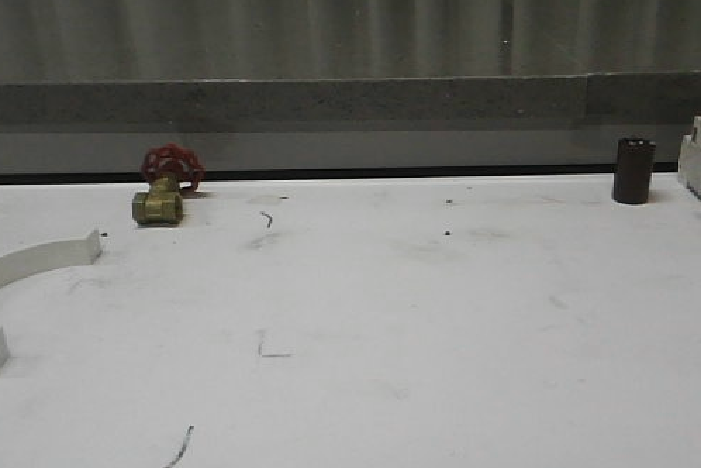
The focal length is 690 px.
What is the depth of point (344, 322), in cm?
43.6
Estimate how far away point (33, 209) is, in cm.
60.5
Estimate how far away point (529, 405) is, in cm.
36.0
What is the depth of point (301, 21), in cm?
129.2
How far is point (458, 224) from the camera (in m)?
0.569
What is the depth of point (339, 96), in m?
0.620
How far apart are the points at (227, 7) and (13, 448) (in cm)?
105.6
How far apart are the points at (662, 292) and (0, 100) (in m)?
0.581
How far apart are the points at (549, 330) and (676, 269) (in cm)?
13.1
